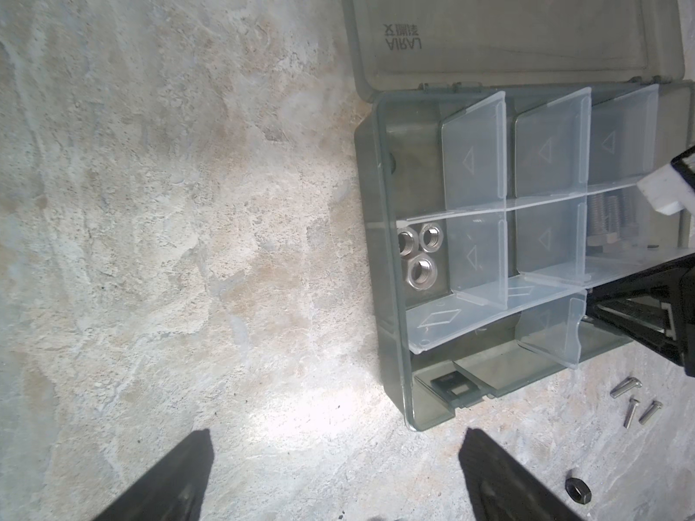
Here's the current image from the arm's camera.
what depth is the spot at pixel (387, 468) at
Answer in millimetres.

248 mm

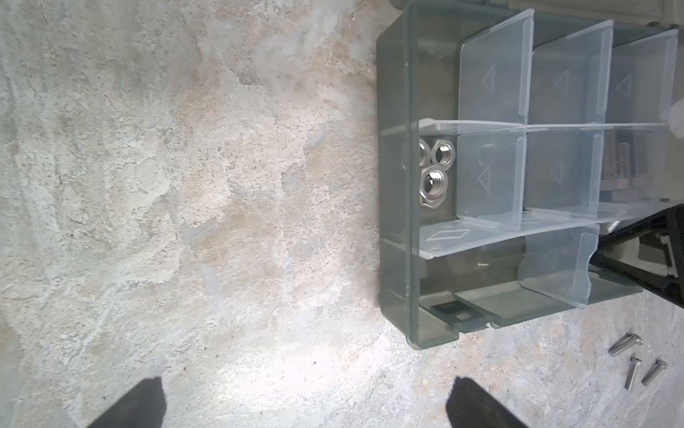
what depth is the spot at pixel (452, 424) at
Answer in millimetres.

96 mm

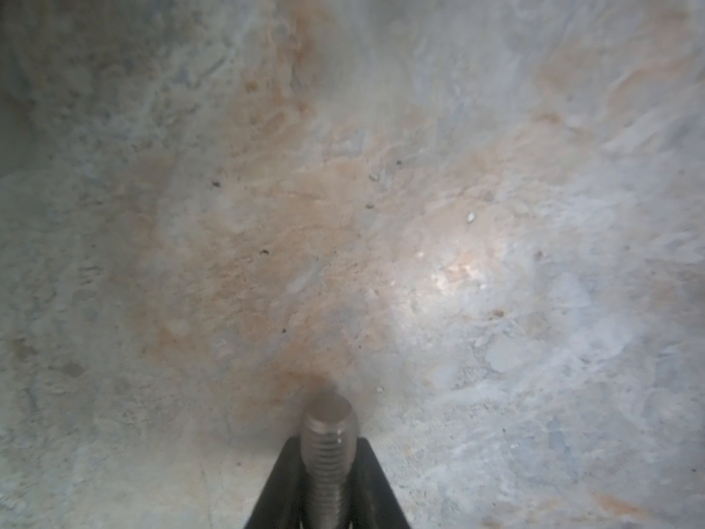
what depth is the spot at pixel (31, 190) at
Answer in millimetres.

61 mm

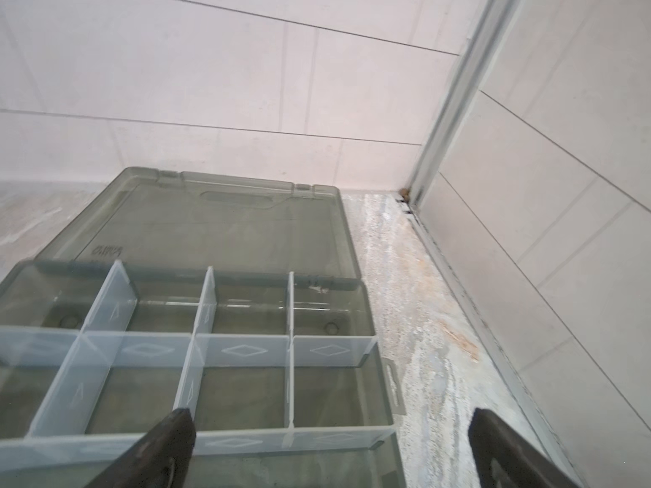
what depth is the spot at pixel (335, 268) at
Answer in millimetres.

346 mm

